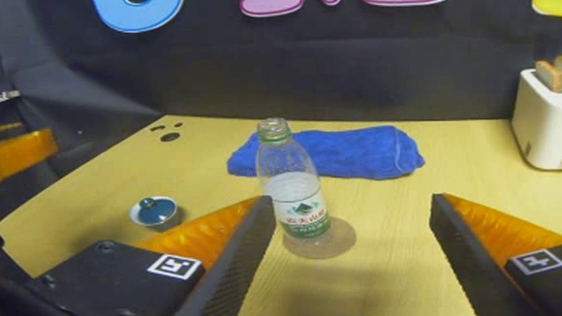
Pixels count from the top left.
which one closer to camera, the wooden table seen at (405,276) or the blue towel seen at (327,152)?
wooden table

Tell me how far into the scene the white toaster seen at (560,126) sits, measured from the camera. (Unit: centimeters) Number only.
27.5

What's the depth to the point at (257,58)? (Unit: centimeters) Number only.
57.5

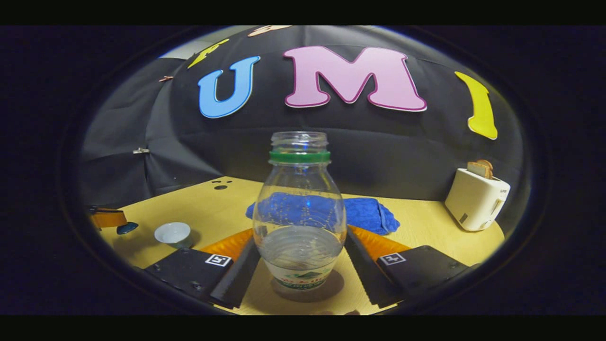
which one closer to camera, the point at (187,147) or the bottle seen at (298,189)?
bottle seen at (298,189)

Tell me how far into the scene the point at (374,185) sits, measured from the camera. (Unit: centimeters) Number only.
41.5

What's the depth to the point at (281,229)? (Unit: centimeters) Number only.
8.4

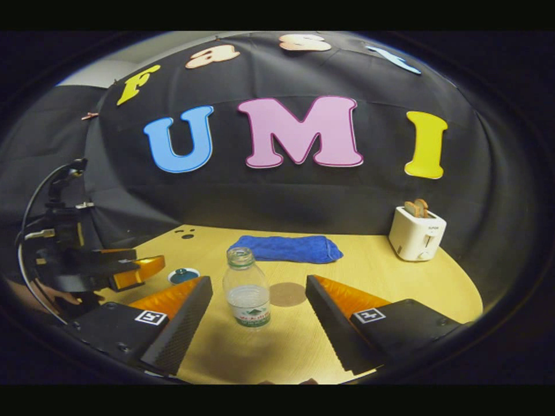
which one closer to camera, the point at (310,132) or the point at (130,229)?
point at (310,132)

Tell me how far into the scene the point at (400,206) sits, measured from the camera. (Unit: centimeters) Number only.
55.3

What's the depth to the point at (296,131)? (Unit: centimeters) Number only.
50.2

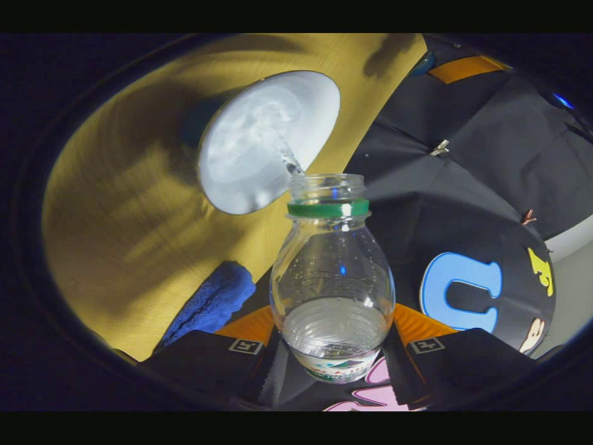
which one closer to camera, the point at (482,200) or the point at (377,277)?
point at (377,277)

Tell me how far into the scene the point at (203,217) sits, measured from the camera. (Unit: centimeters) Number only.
15.0

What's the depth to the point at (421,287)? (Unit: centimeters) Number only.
35.3

